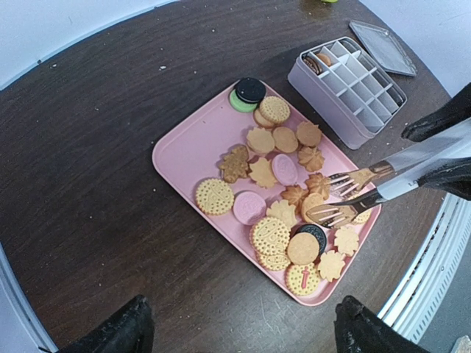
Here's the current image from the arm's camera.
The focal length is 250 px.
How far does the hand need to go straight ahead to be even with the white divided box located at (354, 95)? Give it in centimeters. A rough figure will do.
I'd say 33 centimeters.
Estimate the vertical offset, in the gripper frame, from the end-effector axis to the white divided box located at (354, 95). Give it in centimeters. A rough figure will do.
The TCP, moving up or down in the gripper frame to center on the white divided box located at (354, 95), needs to go 7 centimeters up.
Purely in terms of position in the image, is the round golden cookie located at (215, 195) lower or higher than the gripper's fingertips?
The round golden cookie located at (215, 195) is higher in the image.
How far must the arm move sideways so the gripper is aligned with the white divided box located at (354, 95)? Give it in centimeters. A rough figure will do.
Looks like 18 centimeters to the right.
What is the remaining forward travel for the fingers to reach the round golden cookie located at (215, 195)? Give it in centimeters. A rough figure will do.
I'd say 21 centimeters.
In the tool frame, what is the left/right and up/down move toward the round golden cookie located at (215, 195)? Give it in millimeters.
It's 36 millimeters to the left and 52 millimeters down in the gripper's frame.
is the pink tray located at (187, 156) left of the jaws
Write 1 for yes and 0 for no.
1
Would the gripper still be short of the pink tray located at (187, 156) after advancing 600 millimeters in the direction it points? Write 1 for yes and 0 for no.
0
